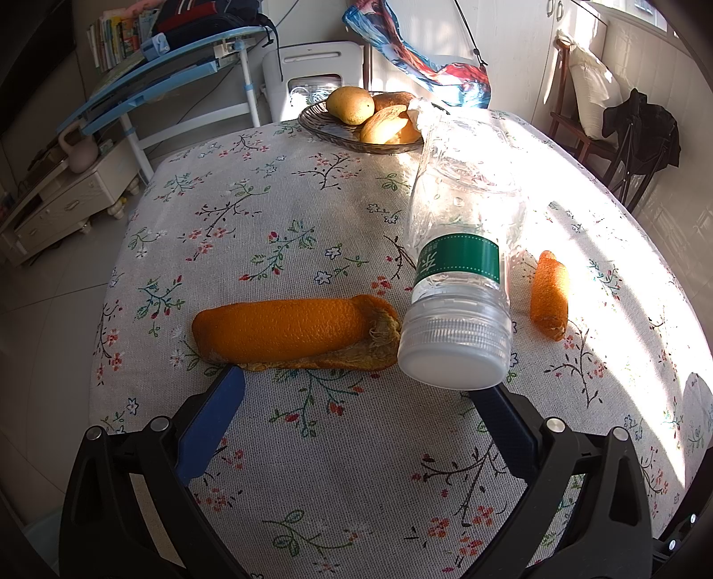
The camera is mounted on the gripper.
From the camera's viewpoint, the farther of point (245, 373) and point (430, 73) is point (430, 73).
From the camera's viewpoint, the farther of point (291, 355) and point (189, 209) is point (189, 209).
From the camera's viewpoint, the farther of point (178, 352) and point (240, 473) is point (178, 352).
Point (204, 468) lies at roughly 6.4 cm from the camera.
